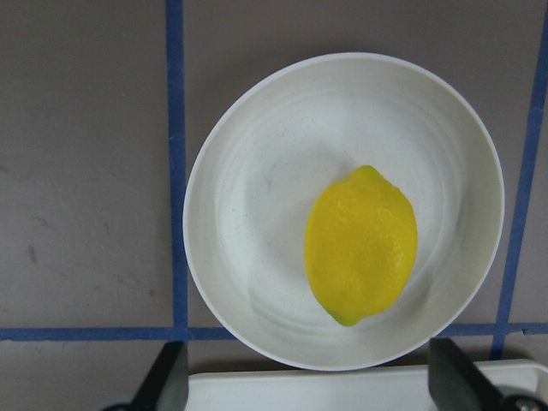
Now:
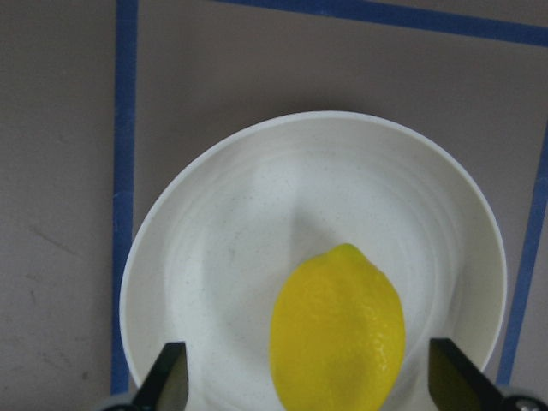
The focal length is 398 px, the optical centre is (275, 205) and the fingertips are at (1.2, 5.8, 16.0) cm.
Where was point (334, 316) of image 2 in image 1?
[359, 217]
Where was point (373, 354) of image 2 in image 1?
[392, 246]
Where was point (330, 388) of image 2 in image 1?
[357, 276]
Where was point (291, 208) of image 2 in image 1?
[317, 142]
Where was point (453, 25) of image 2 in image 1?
out of view
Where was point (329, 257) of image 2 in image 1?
[351, 176]
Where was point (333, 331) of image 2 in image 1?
[358, 230]
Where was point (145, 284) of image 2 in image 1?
[201, 209]
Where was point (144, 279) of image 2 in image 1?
[200, 205]
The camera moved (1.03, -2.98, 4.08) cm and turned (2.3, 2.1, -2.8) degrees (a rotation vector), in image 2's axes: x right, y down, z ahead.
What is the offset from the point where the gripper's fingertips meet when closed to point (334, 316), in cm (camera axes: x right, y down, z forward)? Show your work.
Same point in image 1: (359, 217)
Lens distortion: small
With the camera's turn undone = (359, 217) rotated by (-2.3, -2.1, 2.8) degrees = (343, 237)
Shift in y = 237 - 316 = -79 px
Pixels from centre = 237 - 205 = 32 px
Depth = (focal length * move down - pixels from centre * move ahead) / shift = (398 * (-2.98) - 32 * 4.08) / (-79) = (-1186.04 - 130.56) / (-79) = -1316.6 / (-79) = 16.7 cm
Right of the camera = (x - centre x) * depth / focal length = (334 - 275) * 16.7 / 398 = 2.5 cm
Down from the camera = (y - centre y) * depth / focal length = (316 - 205) * 16.7 / 398 = 4.7 cm
Offset = (right, down, depth) - fingertips = (2.5, 4.7, 16.7) - (1.2, 5.8, 16.0) = (1.3, -1.1, 0.7) cm
Between the fingers? maybe
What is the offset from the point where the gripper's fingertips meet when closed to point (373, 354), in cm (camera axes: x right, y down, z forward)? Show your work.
Same point in image 1: (392, 246)
Lens distortion: small
With the camera's turn undone = (392, 246) rotated by (-2.3, -2.1, 2.8) degrees = (374, 267)
Shift in y = 267 - 354 = -87 px
Pixels from centre = 267 - 205 = 62 px
Depth = (focal length * move down - pixels from centre * move ahead) / shift = (398 * (-2.98) - 62 * 4.08) / (-87) = (-1186.04 - 252.96) / (-87) = -1439 / (-87) = 16.5 cm
Right of the camera = (x - centre x) * depth / focal length = (373 - 275) * 16.5 / 398 = 4.1 cm
Down from the camera = (y - centre y) * depth / focal length = (354 - 205) * 16.5 / 398 = 6.2 cm
Offset = (right, down, depth) - fingertips = (4.1, 6.2, 16.5) - (1.2, 5.8, 16.0) = (2.9, 0.4, 0.5) cm
Between the fingers? maybe
